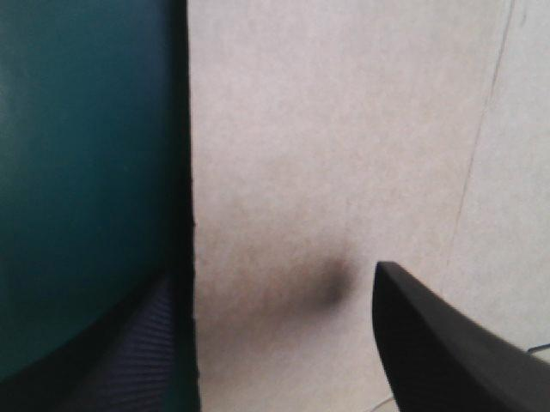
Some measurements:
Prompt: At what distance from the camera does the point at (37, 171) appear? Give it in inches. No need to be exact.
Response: 4 in or so.

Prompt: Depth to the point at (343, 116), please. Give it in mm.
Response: 121 mm, roughly.

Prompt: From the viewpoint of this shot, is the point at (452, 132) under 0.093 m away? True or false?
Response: false

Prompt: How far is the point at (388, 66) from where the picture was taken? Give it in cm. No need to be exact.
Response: 12 cm, roughly.

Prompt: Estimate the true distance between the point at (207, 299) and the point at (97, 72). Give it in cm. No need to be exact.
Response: Roughly 7 cm.

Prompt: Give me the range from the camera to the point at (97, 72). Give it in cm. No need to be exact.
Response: About 10 cm from the camera.

